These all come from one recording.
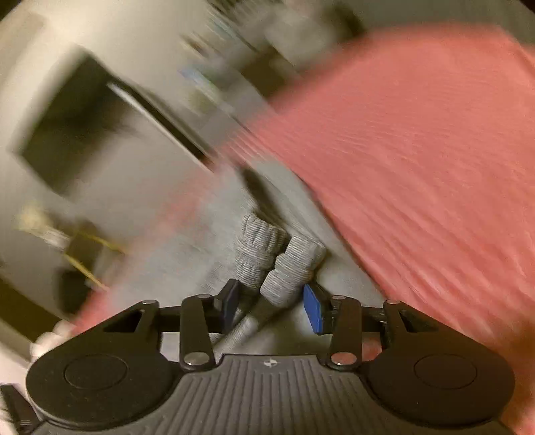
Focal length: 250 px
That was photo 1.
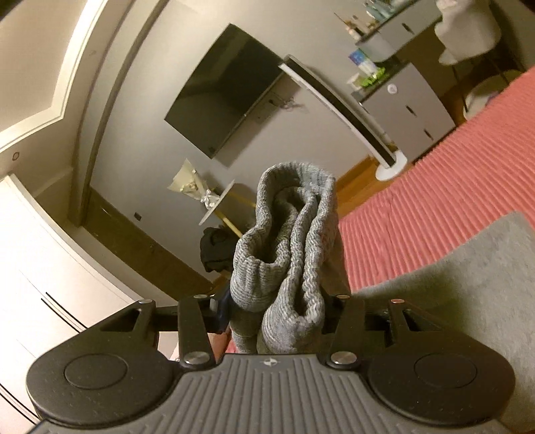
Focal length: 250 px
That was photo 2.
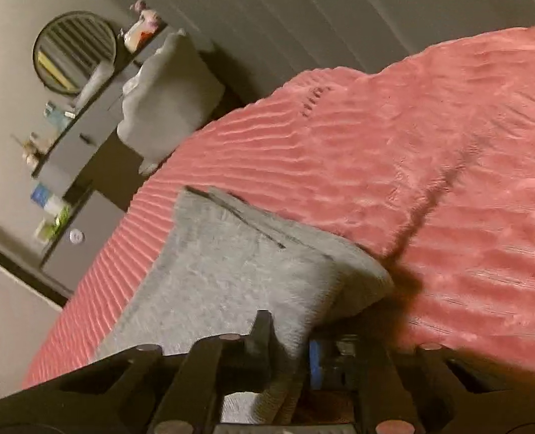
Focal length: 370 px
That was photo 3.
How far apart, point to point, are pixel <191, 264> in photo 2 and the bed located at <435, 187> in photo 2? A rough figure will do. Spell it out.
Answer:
Two thousand seven hundred seventy-three millimetres
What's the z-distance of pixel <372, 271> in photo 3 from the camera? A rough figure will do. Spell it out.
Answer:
One hundred thirty-seven millimetres
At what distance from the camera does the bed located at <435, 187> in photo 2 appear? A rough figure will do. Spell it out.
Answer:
Four hundred nineteen millimetres
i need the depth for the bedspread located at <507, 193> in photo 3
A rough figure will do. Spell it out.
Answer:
One hundred forty-two millimetres
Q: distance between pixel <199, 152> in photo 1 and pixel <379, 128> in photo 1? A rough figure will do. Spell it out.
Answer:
One thousand four hundred four millimetres
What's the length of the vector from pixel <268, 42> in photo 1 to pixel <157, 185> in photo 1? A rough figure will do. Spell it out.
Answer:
One thousand two hundred fifty-nine millimetres
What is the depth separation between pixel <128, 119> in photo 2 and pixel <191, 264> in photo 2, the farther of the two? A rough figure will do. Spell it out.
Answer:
Nine hundred forty-nine millimetres
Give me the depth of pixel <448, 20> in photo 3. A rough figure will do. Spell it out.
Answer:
Seven hundred fifty-three millimetres
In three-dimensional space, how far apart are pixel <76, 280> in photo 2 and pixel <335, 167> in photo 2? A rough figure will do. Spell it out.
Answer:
Two thousand two hundred fifty-one millimetres
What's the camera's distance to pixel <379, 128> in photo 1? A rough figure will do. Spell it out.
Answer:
Two hundred fifty-six millimetres
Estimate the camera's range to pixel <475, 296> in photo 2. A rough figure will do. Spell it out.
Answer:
Two hundred five millimetres
